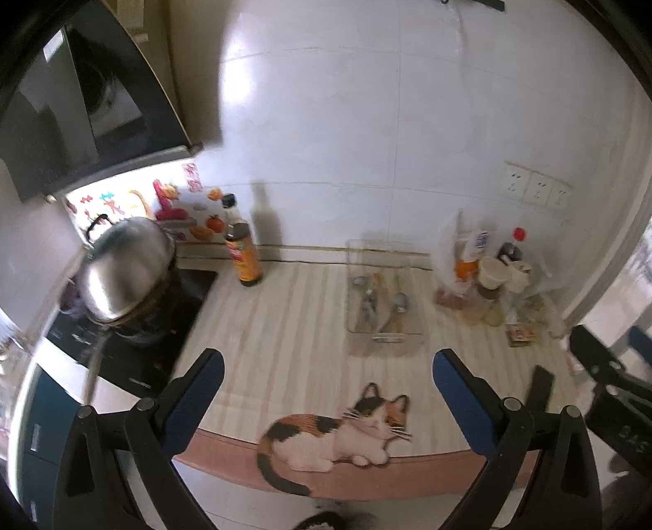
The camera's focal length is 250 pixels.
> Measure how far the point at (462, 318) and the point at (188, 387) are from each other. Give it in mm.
583 mm
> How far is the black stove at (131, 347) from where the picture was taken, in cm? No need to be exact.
44 cm
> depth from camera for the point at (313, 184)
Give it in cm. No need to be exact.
52 cm
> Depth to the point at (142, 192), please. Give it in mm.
552 mm
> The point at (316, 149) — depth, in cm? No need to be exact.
47 cm
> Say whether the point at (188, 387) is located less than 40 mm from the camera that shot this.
Nope
